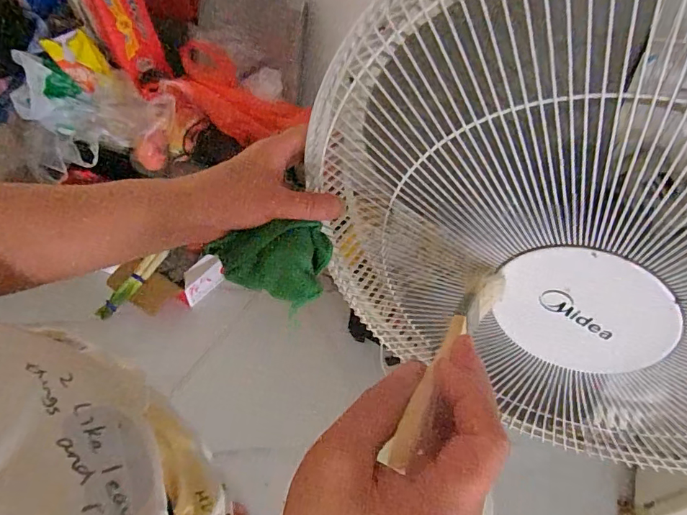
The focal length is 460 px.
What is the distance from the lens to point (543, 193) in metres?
0.267

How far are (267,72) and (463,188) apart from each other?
51.02 inches

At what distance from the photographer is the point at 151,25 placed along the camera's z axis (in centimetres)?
137.6

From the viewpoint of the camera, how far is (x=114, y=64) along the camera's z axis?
4.686 ft

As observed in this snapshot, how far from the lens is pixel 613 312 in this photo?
282mm

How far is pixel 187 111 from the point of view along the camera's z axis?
56.48 inches

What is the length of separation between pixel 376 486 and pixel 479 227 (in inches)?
6.96

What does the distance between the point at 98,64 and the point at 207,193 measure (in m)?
1.374

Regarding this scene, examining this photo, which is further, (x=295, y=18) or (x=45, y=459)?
(x=295, y=18)

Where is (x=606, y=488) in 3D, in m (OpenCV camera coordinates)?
(0.766, 0.673, 1.334)

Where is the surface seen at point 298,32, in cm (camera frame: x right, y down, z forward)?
(-13.4, -67.2, 137.0)

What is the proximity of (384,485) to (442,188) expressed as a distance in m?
0.184

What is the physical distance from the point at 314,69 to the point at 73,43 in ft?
2.383

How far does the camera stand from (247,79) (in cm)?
142.6

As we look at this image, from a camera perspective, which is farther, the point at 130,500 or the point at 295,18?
the point at 295,18

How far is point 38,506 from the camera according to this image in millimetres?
207

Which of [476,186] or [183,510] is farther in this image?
[183,510]

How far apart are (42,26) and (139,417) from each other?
5.032ft

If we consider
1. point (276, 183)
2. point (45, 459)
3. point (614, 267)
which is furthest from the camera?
point (276, 183)

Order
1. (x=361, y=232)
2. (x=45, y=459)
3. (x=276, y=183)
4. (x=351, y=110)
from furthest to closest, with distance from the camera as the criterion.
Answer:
(x=361, y=232)
(x=351, y=110)
(x=276, y=183)
(x=45, y=459)

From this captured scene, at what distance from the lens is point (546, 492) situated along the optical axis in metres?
1.426

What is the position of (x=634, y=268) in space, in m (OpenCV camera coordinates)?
(0.161, 0.006, 0.255)

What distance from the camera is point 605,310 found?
0.284 metres
